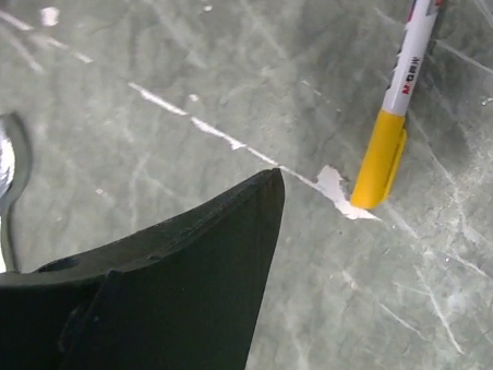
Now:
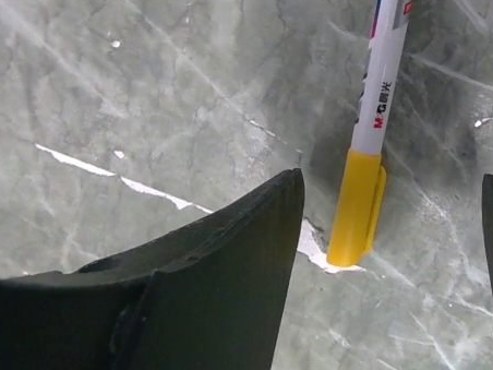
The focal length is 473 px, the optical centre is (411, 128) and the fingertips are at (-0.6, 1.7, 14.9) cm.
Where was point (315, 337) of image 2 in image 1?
[330, 277]
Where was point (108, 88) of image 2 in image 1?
[195, 43]
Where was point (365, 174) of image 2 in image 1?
[390, 133]
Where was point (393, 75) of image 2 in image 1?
[421, 53]
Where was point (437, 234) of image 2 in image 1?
[442, 193]
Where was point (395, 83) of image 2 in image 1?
[422, 59]
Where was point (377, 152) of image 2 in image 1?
[402, 115]
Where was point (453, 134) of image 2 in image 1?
[463, 109]
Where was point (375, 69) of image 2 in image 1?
[409, 45]
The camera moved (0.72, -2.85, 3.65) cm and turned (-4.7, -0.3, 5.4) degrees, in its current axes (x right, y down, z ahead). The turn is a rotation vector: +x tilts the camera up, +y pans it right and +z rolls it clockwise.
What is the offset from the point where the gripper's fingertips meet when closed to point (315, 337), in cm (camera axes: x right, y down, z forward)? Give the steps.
Same point in image 1: (330, 277)
Lens distortion: small
Without the rotation = (330, 277) rotated by (4.7, 0.3, -5.4) degrees = (347, 242)
Parallax in y = 242 - 337 = -95 px
Pixels from centre = 242 - 128 = 114 px
Depth = (focal length · move down - pixels from centre · move ahead) / parallax = (473 · (-2.85) - 114 · 3.65) / (-95) = (-1348.05 - 416.1) / (-95) = -1764.15 / (-95) = 18.6 cm
Right of the camera = (x - centre x) · depth / focal length = (315 - 411) · 18.6 / 473 = -3.8 cm
Down from the camera = (y - centre y) · depth / focal length = (337 - 128) · 18.6 / 473 = 8.2 cm
From the fingertips = (right, down, depth) - fingertips = (-3.8, 8.2, 18.6) - (-0.6, 1.7, 14.9) = (-3.2, 6.5, 3.7) cm
Would closing now pinch that exact spot? no
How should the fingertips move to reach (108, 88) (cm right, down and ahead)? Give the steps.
Same point in image 1: (195, 43)
Lens distortion: small
Without the rotation = (195, 43) rotated by (4.7, 0.3, -5.4) degrees = (185, 24)
Parallax in x = 185 - 108 = 77 px
Pixels from centre = 185 - 411 = -226 px
Depth = (focal length · move right - pixels from centre · move ahead) / parallax = (473 · 0.72 - (-226) · 3.65) / 77 = (340.56 - (-824.9)) / 77 = 1165.46 / 77 = 15.1 cm
Right of the camera ≈ -9.8 cm
Down from the camera ≈ -1.3 cm
From the fingertips = (right, down, depth) - fingertips = (-9.8, -1.3, 15.1) - (-0.6, 1.7, 14.9) = (-9.2, -3.0, 0.2) cm
Would closing now pinch that exact spot? no
